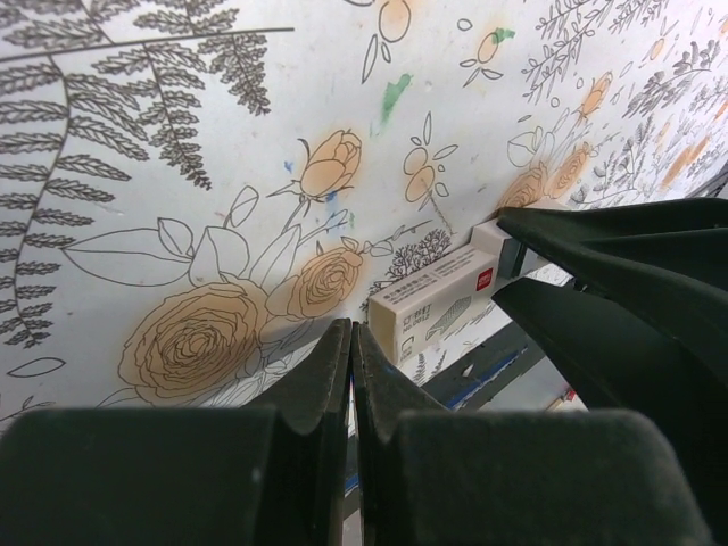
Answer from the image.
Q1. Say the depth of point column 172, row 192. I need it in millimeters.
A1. Estimated at 87 mm.

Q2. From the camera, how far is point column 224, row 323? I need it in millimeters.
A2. 118 mm.

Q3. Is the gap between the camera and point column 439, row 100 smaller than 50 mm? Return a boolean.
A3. False

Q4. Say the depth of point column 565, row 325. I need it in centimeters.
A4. 17.5 cm.

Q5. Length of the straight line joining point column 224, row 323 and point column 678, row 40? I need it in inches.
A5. 9.7 in

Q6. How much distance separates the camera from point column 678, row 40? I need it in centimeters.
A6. 21.1 cm.

